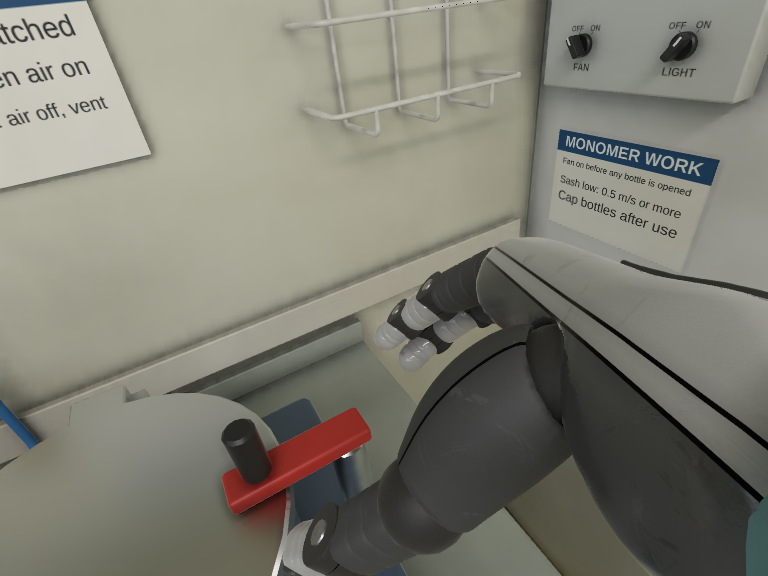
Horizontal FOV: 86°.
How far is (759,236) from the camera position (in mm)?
455

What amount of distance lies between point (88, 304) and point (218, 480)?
317 mm

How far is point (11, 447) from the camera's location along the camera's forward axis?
468 millimetres

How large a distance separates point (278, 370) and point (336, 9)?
0.461 m

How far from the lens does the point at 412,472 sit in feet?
0.299

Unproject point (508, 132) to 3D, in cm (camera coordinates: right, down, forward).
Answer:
(19.4, -24.2, 64.3)

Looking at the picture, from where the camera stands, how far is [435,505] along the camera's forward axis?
88 millimetres

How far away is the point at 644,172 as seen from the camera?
537 millimetres

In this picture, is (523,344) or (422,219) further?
(422,219)

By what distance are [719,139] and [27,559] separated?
0.686m

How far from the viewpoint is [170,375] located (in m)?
0.526

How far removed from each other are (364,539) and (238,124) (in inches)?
17.72

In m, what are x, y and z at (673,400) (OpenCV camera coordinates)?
(0.038, 0.015, 0.055)

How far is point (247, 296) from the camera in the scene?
547 millimetres

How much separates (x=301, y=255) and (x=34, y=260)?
0.280 m

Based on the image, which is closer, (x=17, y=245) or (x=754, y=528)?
(x=754, y=528)

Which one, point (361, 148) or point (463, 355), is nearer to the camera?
point (463, 355)

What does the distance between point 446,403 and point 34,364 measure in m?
0.547

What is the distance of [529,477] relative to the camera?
82 millimetres

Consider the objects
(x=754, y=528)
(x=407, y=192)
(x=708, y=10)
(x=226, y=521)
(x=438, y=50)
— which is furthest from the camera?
(x=407, y=192)

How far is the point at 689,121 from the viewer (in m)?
0.473

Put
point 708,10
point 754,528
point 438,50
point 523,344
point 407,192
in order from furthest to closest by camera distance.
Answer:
point 407,192, point 438,50, point 708,10, point 523,344, point 754,528

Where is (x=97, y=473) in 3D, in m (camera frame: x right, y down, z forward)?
(-0.187, 0.121, 0.269)
